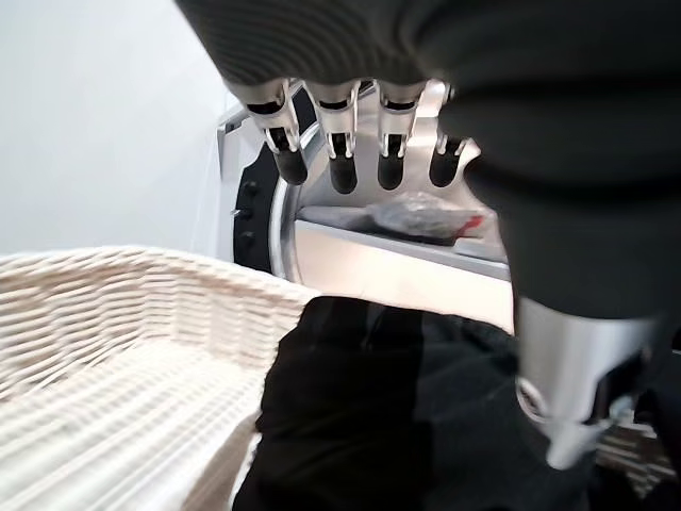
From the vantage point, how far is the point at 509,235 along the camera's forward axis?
64 millimetres

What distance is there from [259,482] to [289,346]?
4.6 cm

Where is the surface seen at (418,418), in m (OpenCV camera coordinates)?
(0.022, 0.046, 0.107)

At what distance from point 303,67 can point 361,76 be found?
0.013 m

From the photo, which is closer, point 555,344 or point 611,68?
point 611,68

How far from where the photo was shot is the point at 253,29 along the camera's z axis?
0.067m

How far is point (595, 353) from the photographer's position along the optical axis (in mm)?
66

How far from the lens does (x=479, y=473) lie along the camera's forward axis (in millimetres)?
98

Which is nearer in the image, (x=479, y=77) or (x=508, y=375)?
(x=479, y=77)

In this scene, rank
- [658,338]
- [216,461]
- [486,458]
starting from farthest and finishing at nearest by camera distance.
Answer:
[216,461], [486,458], [658,338]

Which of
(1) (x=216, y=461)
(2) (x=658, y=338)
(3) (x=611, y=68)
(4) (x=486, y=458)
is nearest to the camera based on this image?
(3) (x=611, y=68)

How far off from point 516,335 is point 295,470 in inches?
2.92

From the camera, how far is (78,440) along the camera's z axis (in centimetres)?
15.7

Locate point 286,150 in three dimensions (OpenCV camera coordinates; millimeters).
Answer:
(-28, -57, 151)

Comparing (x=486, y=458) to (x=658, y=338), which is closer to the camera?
(x=658, y=338)

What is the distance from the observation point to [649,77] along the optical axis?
4.2 cm

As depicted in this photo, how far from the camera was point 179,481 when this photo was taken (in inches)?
5.72

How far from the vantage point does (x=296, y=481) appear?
0.099m

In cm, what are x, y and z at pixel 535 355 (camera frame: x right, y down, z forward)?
(4.1, 1.8, 7.4)

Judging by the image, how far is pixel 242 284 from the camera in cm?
24.9

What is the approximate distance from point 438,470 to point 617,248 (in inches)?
3.10

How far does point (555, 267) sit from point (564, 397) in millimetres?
33

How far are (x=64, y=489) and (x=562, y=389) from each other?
0.181 meters
